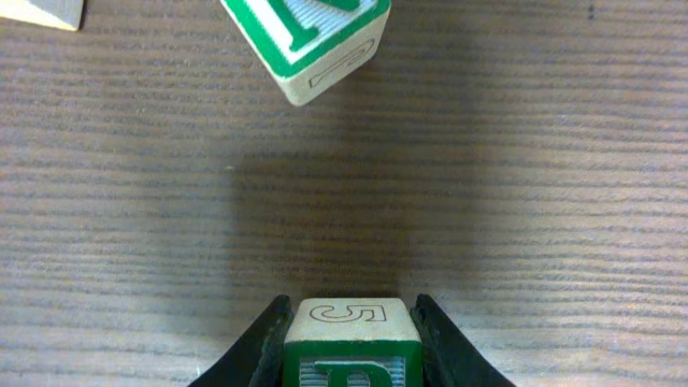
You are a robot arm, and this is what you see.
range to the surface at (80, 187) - 102 millimeters
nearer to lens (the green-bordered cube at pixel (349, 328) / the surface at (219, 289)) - the green-bordered cube at pixel (349, 328)
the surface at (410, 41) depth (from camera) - 102 millimeters
